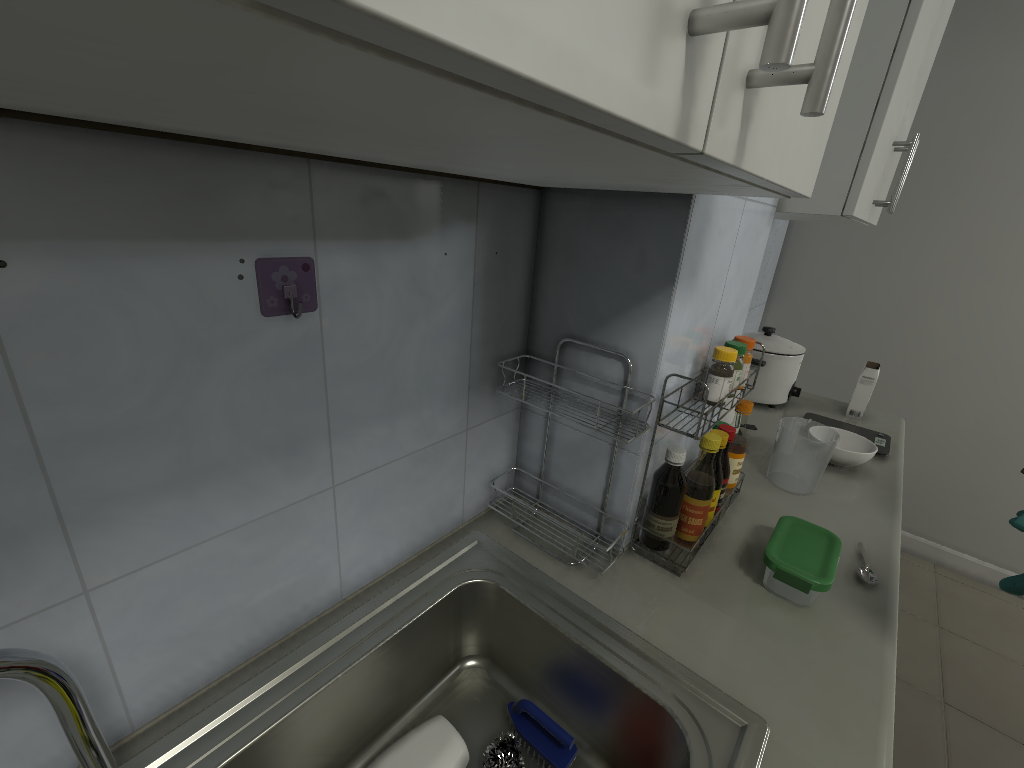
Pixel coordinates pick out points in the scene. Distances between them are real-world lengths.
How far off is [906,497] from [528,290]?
2.408m

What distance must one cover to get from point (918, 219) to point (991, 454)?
41.28 inches

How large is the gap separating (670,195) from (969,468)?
2.350 meters

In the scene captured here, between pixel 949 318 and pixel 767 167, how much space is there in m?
2.291

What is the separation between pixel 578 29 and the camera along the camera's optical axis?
0.144 metres

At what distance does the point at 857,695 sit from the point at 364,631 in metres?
0.659

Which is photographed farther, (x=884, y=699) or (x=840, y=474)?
(x=840, y=474)

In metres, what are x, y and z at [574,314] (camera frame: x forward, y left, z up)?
(0.748, -0.103, 0.115)

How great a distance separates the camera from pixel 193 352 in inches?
16.69

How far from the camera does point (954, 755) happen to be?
134.5cm

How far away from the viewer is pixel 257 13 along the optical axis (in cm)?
9.7

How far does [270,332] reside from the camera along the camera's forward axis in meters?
0.472

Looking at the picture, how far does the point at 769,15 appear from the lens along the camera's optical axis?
17.6 centimetres

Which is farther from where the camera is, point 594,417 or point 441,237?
point 594,417

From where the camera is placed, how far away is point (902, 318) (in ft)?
6.623

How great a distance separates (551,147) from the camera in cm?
26.3

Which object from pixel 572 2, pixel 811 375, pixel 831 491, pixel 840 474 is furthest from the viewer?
pixel 811 375

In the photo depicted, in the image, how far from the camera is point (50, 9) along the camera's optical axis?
104mm

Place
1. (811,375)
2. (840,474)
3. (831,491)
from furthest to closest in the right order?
(811,375) → (840,474) → (831,491)

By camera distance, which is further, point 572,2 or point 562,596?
point 562,596

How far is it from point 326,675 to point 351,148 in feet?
1.966

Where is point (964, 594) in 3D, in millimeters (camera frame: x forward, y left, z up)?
(1968, -1963, -913)

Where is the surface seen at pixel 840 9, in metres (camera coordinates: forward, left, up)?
(0.228, -0.165, 0.188)
